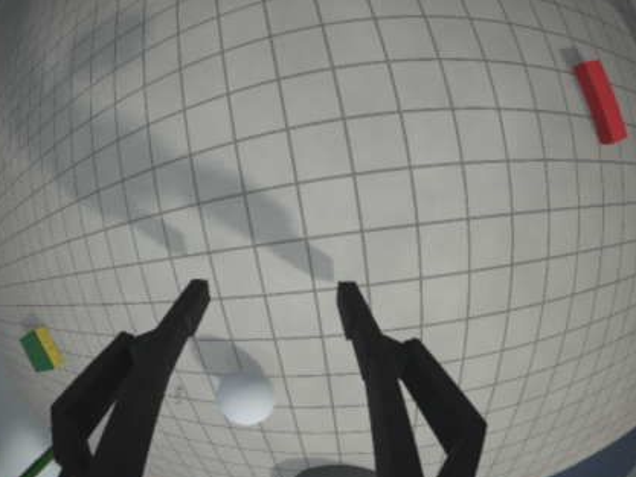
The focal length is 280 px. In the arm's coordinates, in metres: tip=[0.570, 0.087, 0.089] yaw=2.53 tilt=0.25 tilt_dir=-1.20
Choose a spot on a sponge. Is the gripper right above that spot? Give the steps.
Sponge: at (41, 349)
Spot straight below the gripper: (281, 278)
Offset right in the image ≈ -0.325 m
Offset up in the image ≈ -0.128 m
Image right, in the arm's axes = (cos(yaw), sin(yaw)) = (cos(2.53), sin(2.53)) = (-0.819, 0.574)
Image up, in the arm's axes = (-sin(yaw), cos(yaw)) = (-0.574, -0.819)
Move = offset right * image right + offset up * image up = -0.325 * (-0.819, 0.574) + (-0.128) * (-0.574, -0.819) = (0.340, -0.082) m
Goal = tip + move = (0.570, 0.087) + (0.340, -0.082) = (0.910, 0.005) m
Length of the move = sqrt(0.340^2 + (-0.082)^2) = 0.350 m
Lined up (within 0.02 m)? 0.350 >= 0.02, so no
